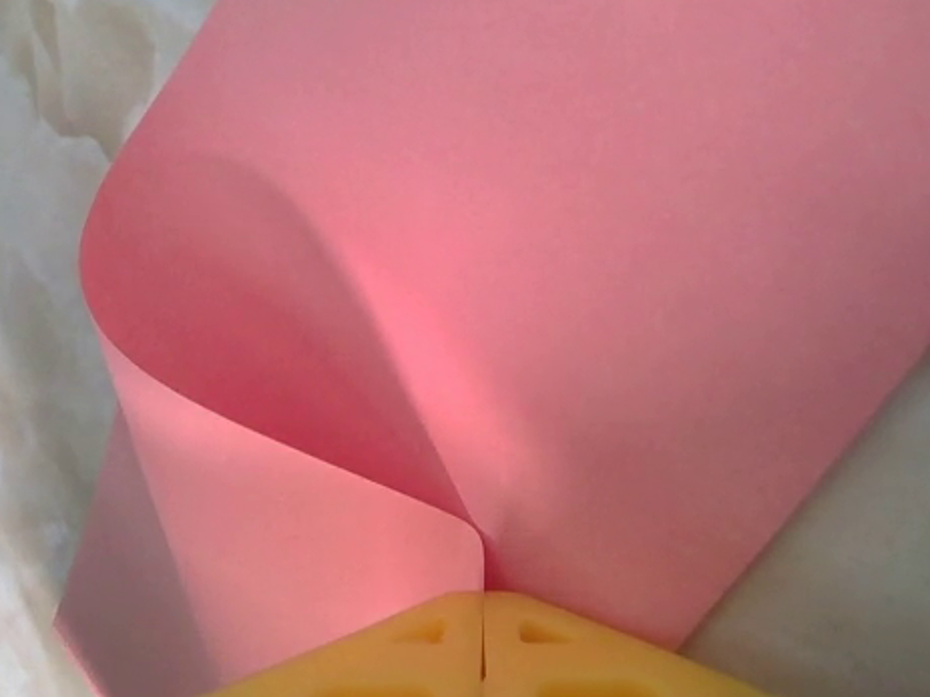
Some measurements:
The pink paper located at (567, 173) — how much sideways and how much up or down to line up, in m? Go 0.007 m to the right and 0.053 m up.
